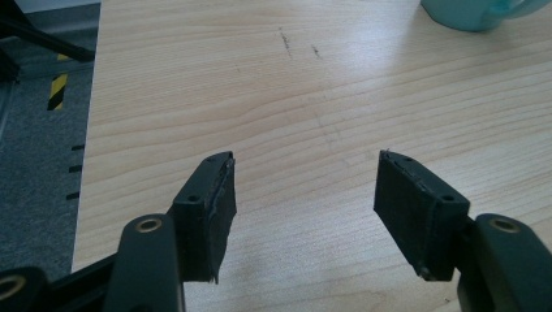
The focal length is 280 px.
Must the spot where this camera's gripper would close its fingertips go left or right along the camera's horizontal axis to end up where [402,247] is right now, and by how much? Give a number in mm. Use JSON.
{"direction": "right", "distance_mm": 30}

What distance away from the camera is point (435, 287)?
131mm

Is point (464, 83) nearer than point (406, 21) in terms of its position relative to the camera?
Yes

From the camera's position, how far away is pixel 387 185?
96mm

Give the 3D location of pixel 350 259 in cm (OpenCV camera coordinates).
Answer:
(3.7, 5.1, 13.9)

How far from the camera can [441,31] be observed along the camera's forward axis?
9.36 inches

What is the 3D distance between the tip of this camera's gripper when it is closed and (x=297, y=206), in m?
0.046

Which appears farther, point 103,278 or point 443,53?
point 443,53

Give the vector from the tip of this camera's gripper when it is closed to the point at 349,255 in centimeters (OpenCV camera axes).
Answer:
(2.7, 4.2, 2.6)

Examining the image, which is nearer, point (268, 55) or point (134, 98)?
point (134, 98)

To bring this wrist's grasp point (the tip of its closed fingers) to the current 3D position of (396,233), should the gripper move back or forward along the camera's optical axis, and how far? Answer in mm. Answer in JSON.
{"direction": "back", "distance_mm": 22}

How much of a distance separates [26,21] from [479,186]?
1406mm

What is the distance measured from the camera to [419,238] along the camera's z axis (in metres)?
0.078

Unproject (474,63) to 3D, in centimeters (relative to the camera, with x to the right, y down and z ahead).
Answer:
(15.3, -7.2, 21.7)

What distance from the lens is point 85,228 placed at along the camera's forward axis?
0.149 meters

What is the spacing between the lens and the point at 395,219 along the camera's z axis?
9.2 cm

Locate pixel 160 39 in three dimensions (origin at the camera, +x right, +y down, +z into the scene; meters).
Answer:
(-0.096, -0.097, 0.234)

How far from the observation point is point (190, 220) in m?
0.071

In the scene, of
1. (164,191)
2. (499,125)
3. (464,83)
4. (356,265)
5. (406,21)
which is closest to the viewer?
(356,265)

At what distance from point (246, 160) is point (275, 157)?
0.057 feet

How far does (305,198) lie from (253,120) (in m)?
0.064

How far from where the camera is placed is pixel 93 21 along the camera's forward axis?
1299mm

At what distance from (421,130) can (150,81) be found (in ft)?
0.632

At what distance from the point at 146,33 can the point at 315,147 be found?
0.589ft

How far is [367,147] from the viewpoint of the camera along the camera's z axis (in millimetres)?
175

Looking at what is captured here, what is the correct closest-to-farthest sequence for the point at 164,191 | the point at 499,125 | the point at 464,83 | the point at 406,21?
the point at 164,191
the point at 499,125
the point at 464,83
the point at 406,21

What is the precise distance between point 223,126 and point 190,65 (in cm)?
6.7
